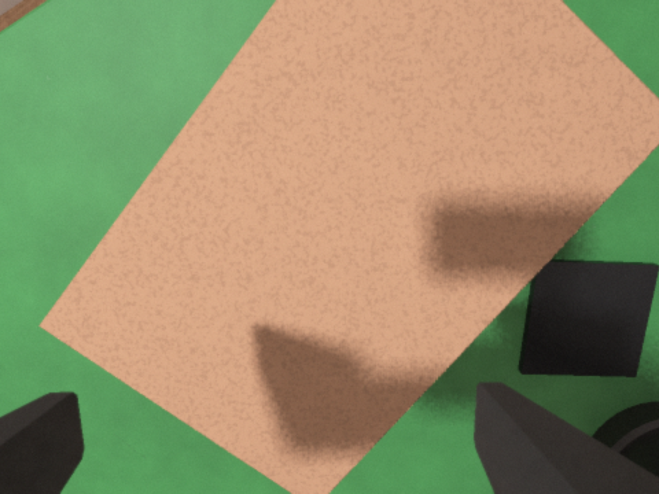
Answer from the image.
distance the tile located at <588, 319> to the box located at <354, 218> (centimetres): 18.4
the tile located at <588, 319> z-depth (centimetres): 27.9
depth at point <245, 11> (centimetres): 24.3
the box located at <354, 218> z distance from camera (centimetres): 17.9
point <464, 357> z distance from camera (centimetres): 29.0
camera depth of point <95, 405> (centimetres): 29.4
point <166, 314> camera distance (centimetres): 18.7
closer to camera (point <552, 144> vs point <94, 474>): point <552, 144>
